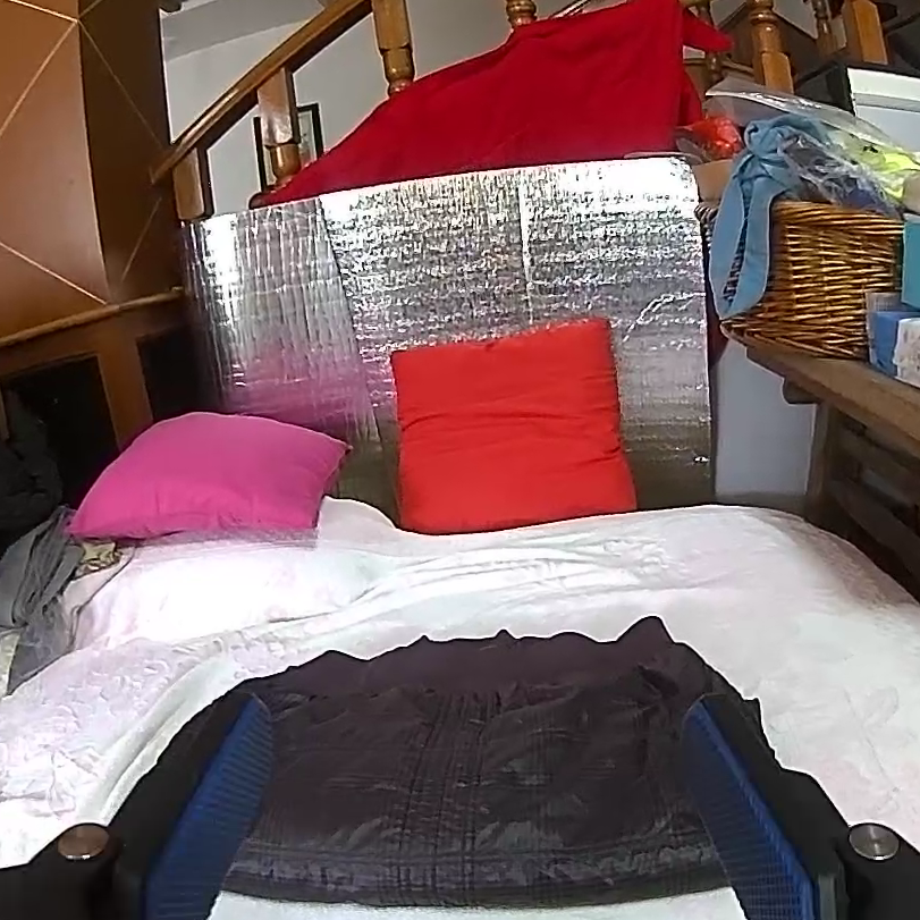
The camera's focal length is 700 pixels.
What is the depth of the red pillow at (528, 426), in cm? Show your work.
Physical span: about 38.8 cm
Edges: (400, 447), (618, 413)
Span in the image = sqrt((618 - 400)^2 + (447 - 413)^2) = 221 px
Distance = focal length * physical span / span in the image = 700 * 38.8 / 221 = 122.9 cm
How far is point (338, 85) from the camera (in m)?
4.060
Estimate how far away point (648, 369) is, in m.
1.272
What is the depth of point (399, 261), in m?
1.257
